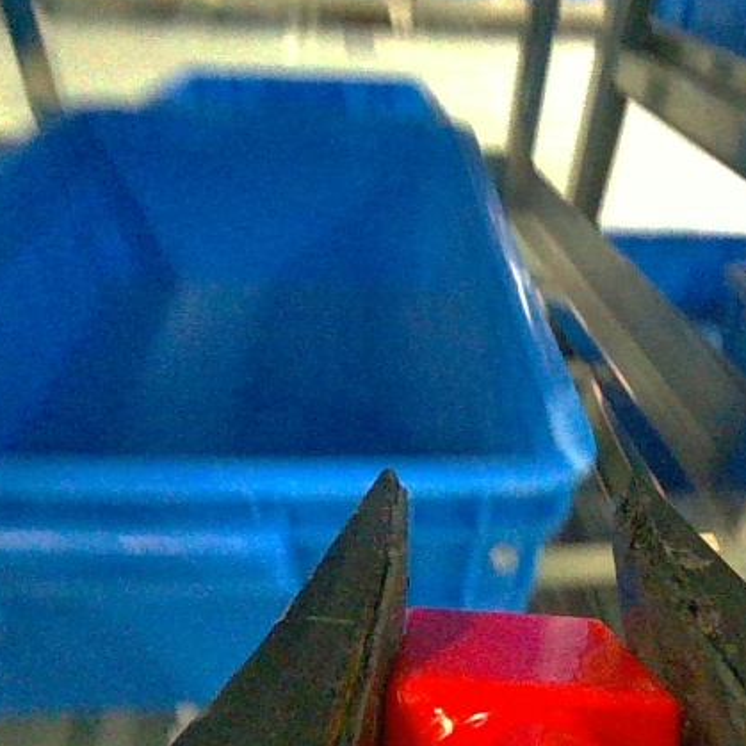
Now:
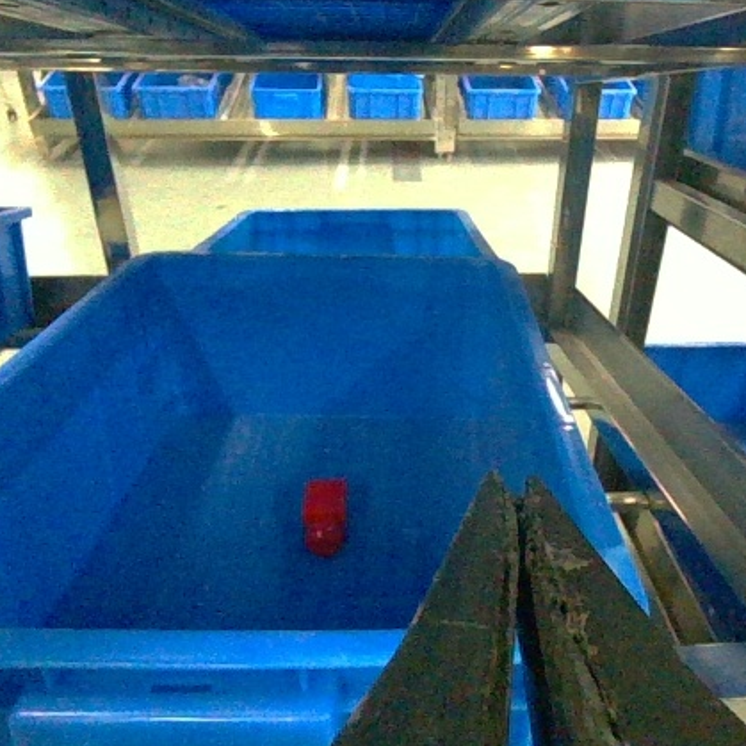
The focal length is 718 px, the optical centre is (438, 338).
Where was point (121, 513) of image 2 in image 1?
[64, 373]
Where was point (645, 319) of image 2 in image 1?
[601, 201]
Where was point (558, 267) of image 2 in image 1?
[515, 147]
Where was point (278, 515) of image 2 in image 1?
[227, 377]
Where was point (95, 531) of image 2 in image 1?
[36, 389]
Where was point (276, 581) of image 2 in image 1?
[226, 439]
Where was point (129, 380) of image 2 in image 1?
[64, 236]
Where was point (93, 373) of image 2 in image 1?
[24, 225]
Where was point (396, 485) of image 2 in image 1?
[346, 350]
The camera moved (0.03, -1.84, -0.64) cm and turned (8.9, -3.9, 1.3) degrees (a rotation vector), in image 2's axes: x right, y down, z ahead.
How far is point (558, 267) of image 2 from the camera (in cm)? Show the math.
Same point in image 1: (515, 147)
Lens distortion: small
Without the rotation = (515, 147) rotated by (-8.9, 3.9, -1.3) degrees = (559, 259)
Parallax in y = 259 − 267 = -8 px, too small to triangulate
Estimated depth ≈ 105.1 cm
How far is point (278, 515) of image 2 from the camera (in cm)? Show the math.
Same point in image 1: (227, 377)
Lens distortion: small
Without the rotation = (227, 377) rotated by (-8.9, 3.9, -1.3) degrees = (278, 493)
Parallax in y = 493 − 515 = -22 px
Pixels from centre = 493 − 338 = 155 px
Depth = (focal length × move down − pixels from centre × move ahead) ÷ parallax = (718 × (-1.84) − 155 × (-0.64)) ÷ (-22) = (-1321.12 − (-99.2)) ÷ (-22) = -1221.92 ÷ (-22) = 55.5 cm
